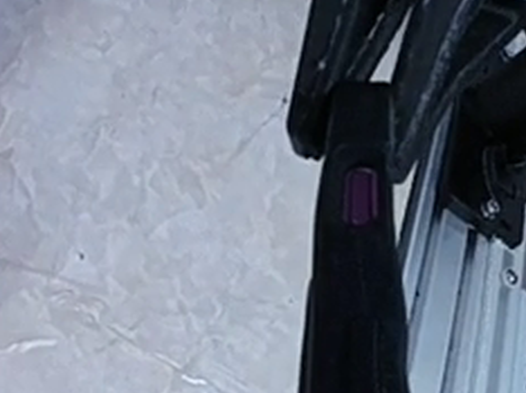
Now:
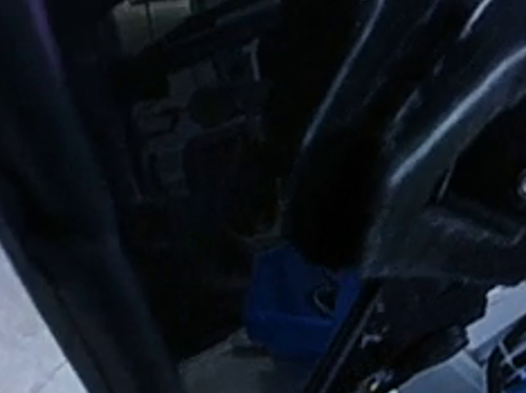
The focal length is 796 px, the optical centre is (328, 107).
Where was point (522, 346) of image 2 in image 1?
out of view
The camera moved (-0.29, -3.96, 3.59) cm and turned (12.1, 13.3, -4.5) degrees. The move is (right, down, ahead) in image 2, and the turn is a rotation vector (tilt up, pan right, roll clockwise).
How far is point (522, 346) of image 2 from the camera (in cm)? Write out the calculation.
In image 1: out of view, so can't triangulate
Depth by eye ≈ 76.0 cm
